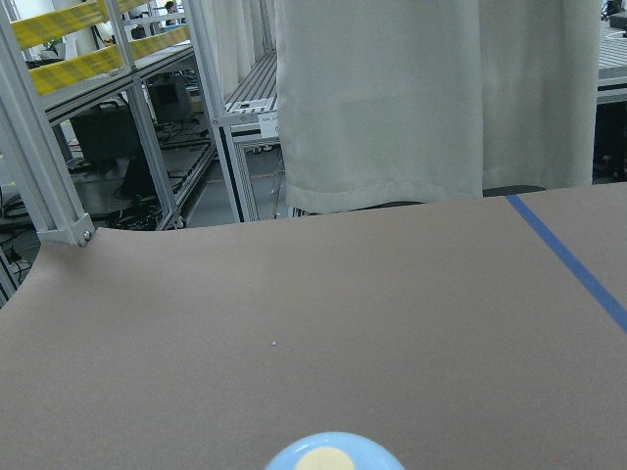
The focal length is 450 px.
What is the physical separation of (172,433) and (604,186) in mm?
382

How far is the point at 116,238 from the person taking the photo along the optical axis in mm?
410

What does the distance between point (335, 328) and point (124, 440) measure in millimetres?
125

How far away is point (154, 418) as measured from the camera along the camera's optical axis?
230mm

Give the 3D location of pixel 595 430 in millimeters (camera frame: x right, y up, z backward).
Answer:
(119, -82, -192)

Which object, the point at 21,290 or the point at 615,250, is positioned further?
the point at 21,290

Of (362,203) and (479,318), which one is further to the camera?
(362,203)

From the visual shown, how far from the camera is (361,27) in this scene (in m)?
0.852

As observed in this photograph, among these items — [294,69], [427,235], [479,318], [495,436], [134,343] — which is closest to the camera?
[495,436]

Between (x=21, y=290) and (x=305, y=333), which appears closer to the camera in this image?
(x=305, y=333)

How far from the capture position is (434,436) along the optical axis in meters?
0.201

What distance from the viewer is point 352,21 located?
84.6cm

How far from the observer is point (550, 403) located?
8.12 inches

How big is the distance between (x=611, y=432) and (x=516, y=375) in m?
0.044

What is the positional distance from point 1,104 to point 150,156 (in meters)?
1.910

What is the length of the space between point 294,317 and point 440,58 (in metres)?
0.718

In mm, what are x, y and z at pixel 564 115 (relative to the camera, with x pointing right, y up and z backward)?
(479, 233, -866)

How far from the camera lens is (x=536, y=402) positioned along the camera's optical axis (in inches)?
8.19

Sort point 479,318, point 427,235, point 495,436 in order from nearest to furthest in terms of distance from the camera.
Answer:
point 495,436
point 479,318
point 427,235

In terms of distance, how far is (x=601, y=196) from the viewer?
0.371 m

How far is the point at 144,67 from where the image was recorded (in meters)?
2.052

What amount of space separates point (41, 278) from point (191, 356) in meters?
0.181

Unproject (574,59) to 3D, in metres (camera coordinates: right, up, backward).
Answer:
(0.465, 0.317, -0.807)
